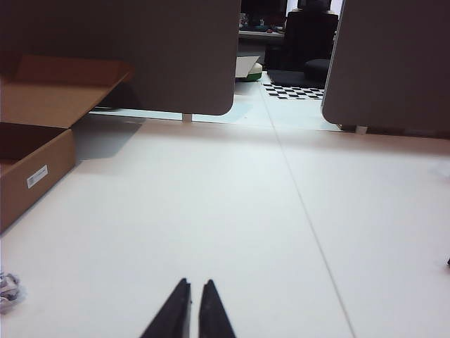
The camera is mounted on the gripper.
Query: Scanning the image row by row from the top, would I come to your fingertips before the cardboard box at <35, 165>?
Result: no
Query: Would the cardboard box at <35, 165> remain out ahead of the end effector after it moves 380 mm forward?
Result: no
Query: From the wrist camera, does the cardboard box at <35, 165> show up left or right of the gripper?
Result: left
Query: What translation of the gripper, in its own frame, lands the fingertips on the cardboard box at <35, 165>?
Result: left by 235 mm, down by 123 mm, forward by 272 mm
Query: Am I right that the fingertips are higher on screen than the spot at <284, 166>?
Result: no
